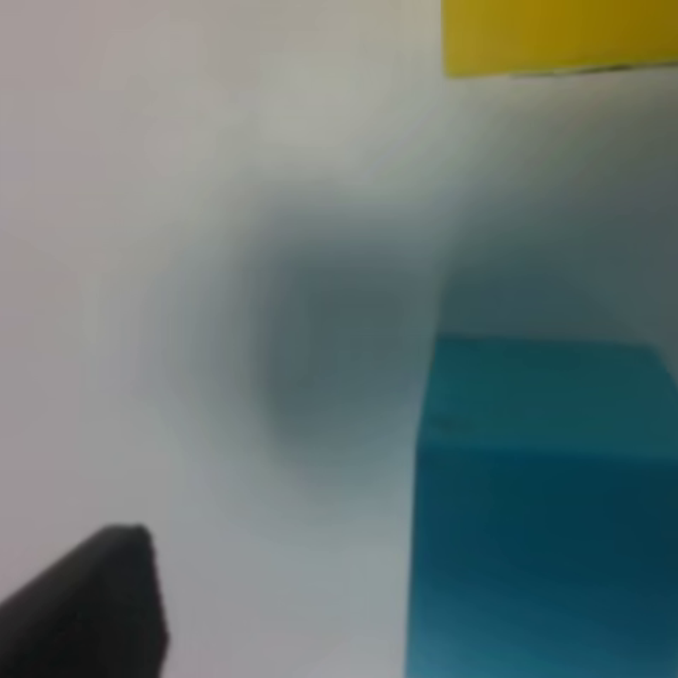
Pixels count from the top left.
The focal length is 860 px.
remaining stroke from the jaw tips to the yellow cube @ (622, 30) = 0.3 inches.
the yellow cube @ (622, 30) lateral offset from jaws = Right by 0.7 inches.
hand move to the blue cube @ (554, 495) = Right by 0.5 inches, then up by 0.4 inches, then back by 0.0 inches.
